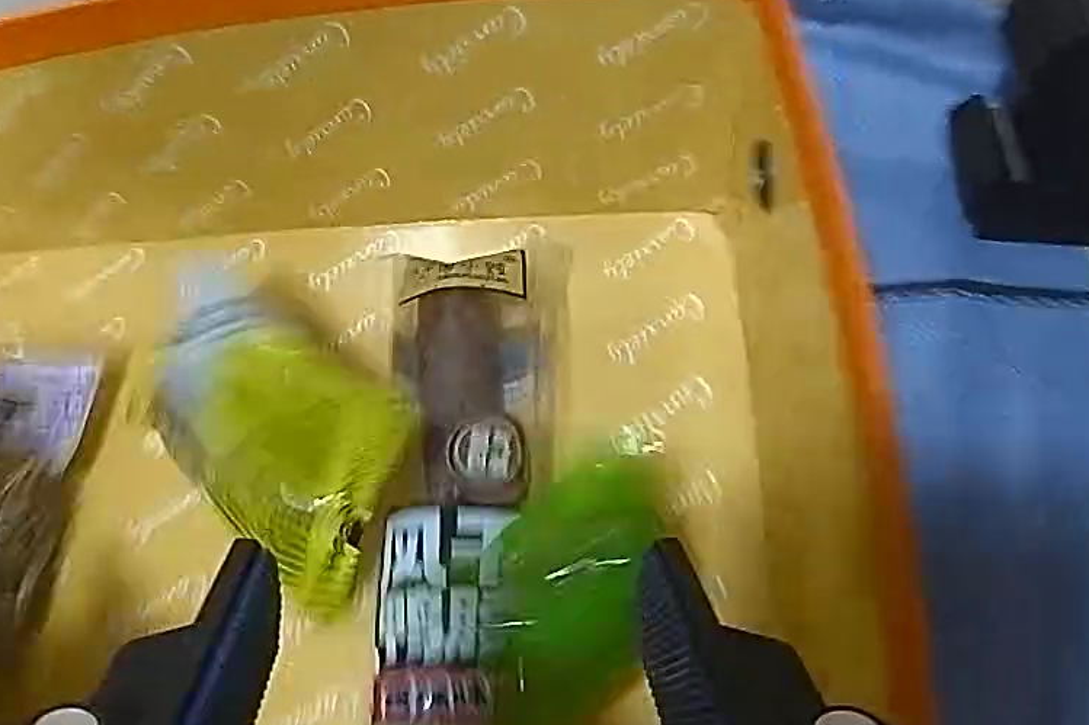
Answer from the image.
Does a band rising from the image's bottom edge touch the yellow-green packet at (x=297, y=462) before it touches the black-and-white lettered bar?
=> no
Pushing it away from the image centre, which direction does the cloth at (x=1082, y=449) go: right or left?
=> right
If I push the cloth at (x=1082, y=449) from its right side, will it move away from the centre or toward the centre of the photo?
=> toward the centre
